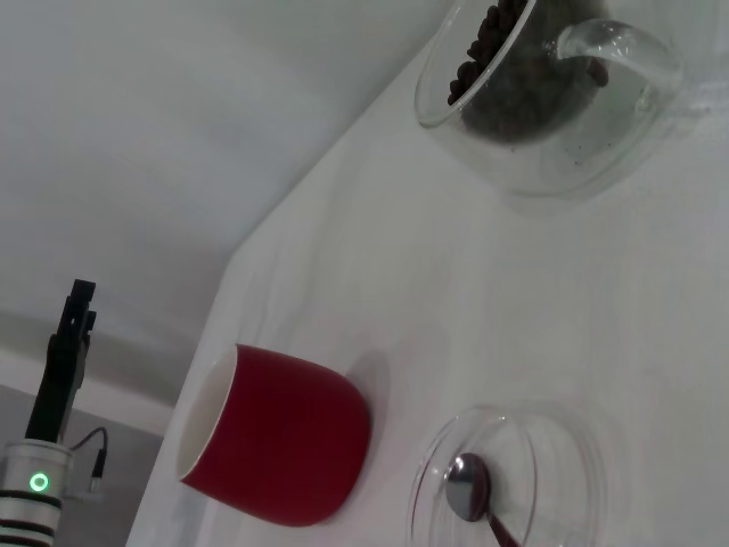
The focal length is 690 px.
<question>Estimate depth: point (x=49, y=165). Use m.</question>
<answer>The depth is 0.895 m.</answer>
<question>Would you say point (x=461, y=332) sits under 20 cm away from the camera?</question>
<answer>No.</answer>
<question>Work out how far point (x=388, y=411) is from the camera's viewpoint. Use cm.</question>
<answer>I'd say 39.0 cm.</answer>
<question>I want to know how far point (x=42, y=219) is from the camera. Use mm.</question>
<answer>It's 1020 mm away.</answer>
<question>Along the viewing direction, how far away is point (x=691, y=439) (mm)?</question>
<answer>Approximately 211 mm.</answer>
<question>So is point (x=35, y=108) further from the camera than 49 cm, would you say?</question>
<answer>Yes.</answer>
